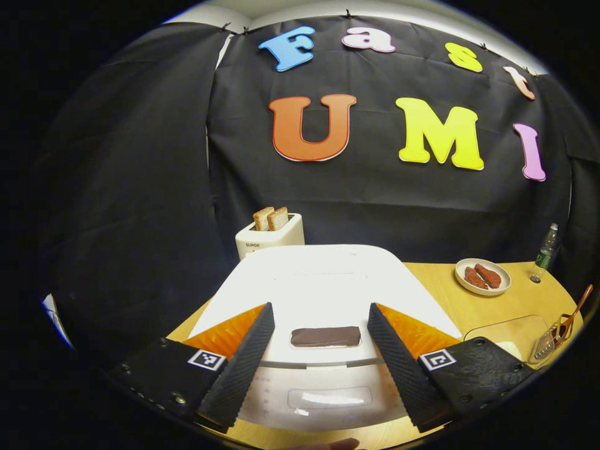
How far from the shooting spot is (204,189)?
67.8 centimetres

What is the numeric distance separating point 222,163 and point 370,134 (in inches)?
21.39

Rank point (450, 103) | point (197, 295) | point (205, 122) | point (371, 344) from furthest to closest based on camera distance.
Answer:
point (197, 295)
point (205, 122)
point (450, 103)
point (371, 344)

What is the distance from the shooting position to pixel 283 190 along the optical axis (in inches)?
26.51

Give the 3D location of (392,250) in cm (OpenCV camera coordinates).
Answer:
(31.8, 10.1, 63.6)

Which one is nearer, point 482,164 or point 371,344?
point 371,344

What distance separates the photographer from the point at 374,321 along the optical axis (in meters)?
0.126

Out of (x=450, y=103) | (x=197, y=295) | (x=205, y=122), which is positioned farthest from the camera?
(x=197, y=295)

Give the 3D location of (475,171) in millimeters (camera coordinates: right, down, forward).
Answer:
(587, -216, 458)

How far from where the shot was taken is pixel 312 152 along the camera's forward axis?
61.8cm

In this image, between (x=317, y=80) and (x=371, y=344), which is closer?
(x=371, y=344)

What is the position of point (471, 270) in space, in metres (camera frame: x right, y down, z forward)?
(0.480, 0.150, 0.397)

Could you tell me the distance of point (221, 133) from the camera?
25.31 inches

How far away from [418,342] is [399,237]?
1.984ft

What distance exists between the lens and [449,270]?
1.490ft

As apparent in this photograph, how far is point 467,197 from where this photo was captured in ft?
1.623

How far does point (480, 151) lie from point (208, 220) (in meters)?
1.039

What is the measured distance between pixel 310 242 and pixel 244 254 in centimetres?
31.2

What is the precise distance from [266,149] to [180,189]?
34.3 cm

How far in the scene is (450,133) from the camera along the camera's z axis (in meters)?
0.457

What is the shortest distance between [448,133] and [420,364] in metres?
0.727

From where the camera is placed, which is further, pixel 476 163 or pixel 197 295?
pixel 197 295

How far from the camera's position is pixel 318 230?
2.237ft
